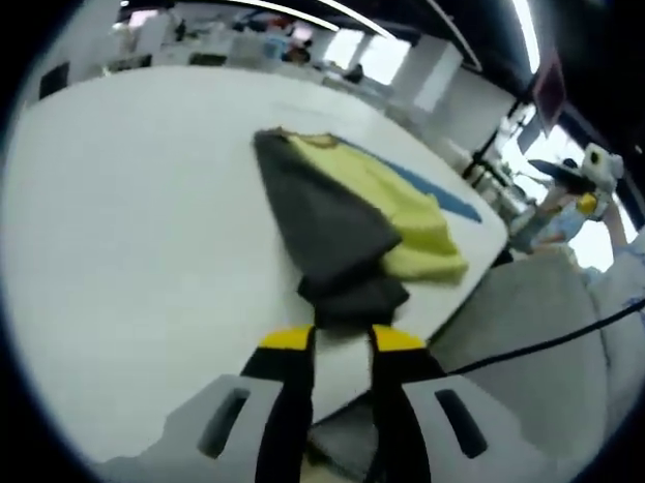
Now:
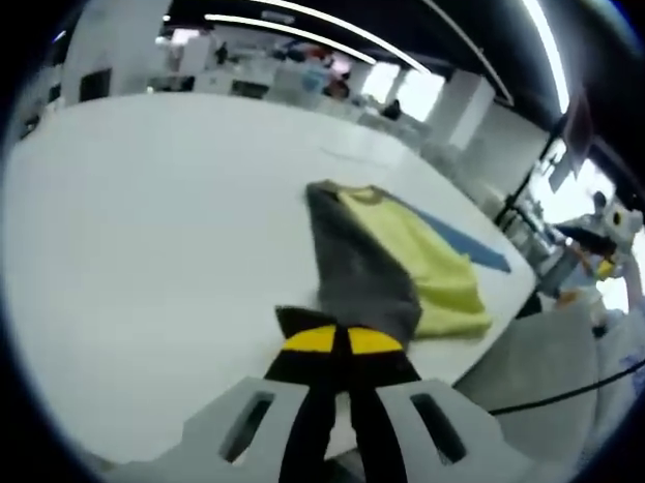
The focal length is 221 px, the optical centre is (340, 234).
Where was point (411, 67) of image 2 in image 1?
[376, 33]
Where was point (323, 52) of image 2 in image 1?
[284, 21]
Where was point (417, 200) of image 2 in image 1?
[379, 148]
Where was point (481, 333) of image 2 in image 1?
[458, 277]
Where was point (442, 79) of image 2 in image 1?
[408, 44]
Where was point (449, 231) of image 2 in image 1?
[412, 176]
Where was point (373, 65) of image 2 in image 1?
[336, 32]
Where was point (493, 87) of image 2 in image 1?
[461, 52]
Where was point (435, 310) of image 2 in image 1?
[406, 253]
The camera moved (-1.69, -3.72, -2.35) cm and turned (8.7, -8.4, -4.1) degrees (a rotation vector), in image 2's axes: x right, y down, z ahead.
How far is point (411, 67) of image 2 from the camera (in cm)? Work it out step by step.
Same point in image 1: (376, 33)
Lens distortion: too large to triangulate
Depth by eye ≈ 439.3 cm
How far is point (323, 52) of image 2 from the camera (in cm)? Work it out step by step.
Same point in image 1: (284, 21)
Lens distortion: too large to triangulate
Depth by eye ≈ 453.1 cm
